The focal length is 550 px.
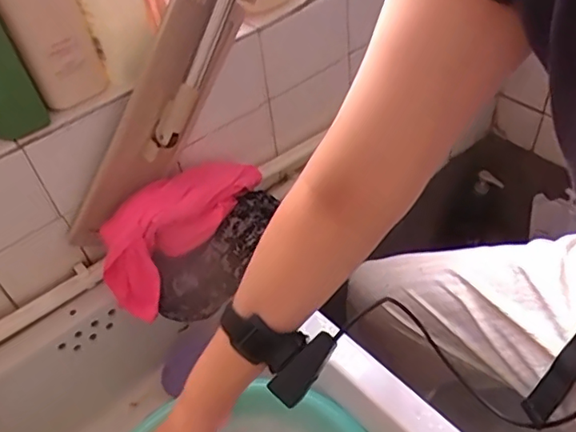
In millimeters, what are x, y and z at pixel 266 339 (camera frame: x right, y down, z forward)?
(-19, 107, 471)

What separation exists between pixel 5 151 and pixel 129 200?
13.5cm

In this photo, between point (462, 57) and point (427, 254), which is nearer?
point (462, 57)

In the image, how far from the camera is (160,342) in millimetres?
746

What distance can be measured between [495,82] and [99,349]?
54.8 centimetres

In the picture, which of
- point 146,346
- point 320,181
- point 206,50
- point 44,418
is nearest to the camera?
point 320,181

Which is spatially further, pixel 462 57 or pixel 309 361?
pixel 309 361

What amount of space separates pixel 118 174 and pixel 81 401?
301 mm

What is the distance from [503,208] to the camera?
1.219 meters

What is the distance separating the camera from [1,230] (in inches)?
22.42

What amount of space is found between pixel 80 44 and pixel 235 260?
0.288 m

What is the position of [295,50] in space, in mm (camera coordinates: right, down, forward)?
(10, -219, 720)

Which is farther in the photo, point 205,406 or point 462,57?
point 205,406

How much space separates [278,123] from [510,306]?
15.00 inches

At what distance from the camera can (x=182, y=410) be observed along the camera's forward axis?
19.04 inches

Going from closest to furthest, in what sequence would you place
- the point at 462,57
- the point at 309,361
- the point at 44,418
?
the point at 462,57, the point at 309,361, the point at 44,418

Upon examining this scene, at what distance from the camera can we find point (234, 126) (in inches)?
27.81

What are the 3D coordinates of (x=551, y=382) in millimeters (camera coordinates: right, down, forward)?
(258, 163, 536)

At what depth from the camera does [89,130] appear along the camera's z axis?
0.573m

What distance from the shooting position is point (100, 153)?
603mm

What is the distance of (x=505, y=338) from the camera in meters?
0.606

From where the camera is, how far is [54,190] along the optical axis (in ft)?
1.914

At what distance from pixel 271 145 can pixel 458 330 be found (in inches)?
13.75
